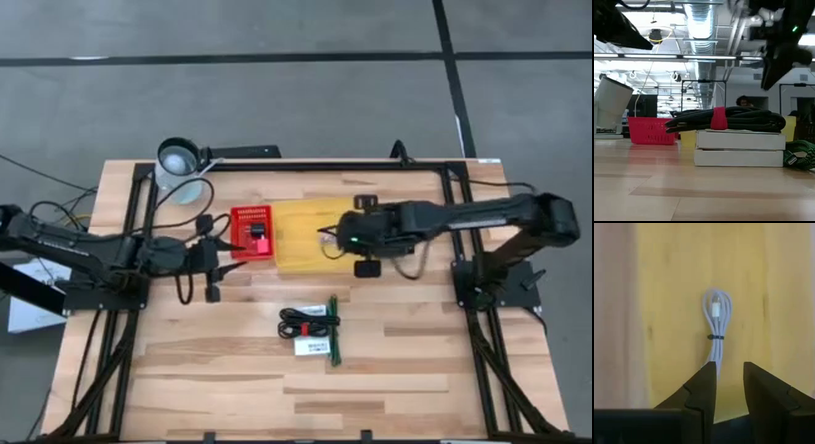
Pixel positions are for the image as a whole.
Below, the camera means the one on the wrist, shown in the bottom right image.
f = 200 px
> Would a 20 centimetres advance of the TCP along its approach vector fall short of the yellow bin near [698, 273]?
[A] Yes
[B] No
B
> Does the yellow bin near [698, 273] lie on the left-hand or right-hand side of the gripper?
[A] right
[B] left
B
